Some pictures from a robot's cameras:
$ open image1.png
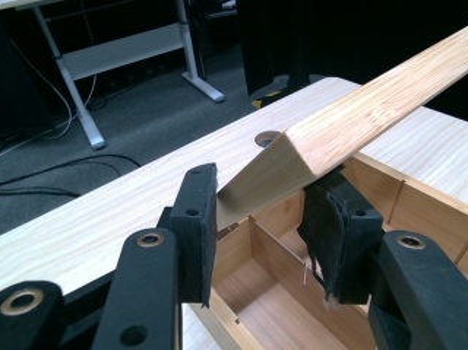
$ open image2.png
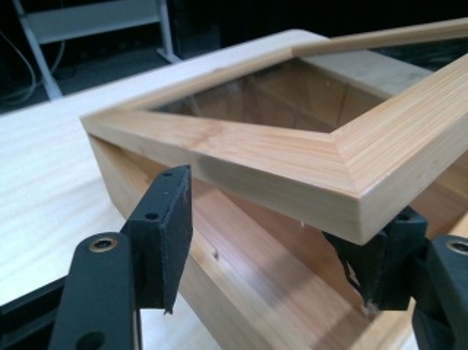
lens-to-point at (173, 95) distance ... 1 ft
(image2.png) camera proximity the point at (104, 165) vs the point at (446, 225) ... The point at (446, 225)
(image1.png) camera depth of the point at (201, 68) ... 7 ft
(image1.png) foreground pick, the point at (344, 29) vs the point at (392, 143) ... The point at (392, 143)
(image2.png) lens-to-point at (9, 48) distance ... 6 ft
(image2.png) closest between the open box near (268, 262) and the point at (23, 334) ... The point at (23, 334)
